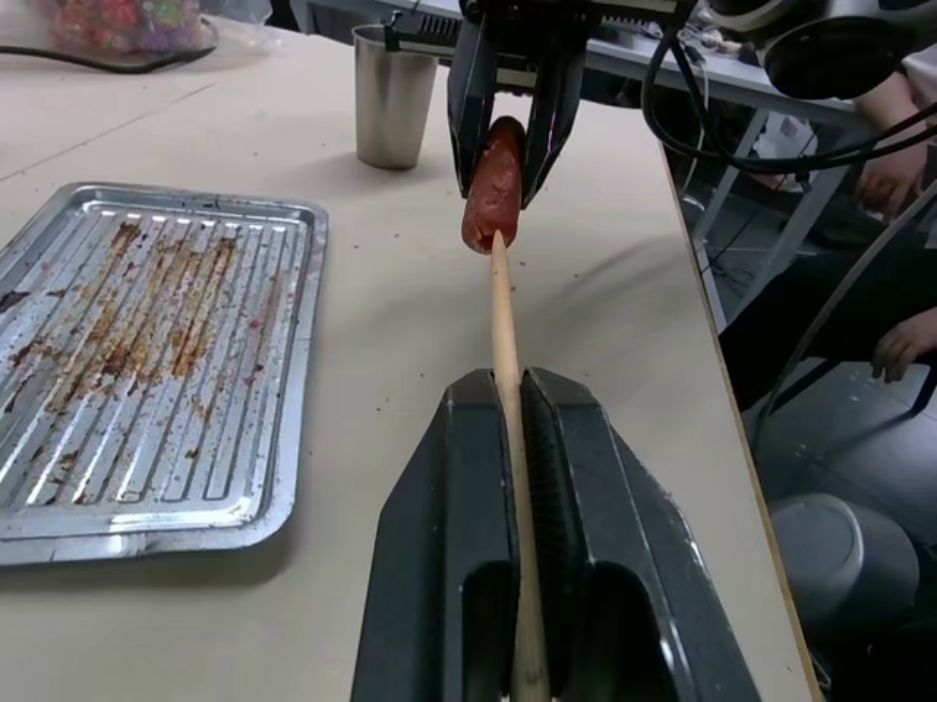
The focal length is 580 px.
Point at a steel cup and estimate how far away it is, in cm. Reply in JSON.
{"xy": [396, 97], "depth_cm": 39.5}
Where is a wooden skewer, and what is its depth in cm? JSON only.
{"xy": [501, 323], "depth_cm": 11.8}
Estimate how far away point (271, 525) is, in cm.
17.6
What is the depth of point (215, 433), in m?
0.208
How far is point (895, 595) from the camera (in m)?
0.341
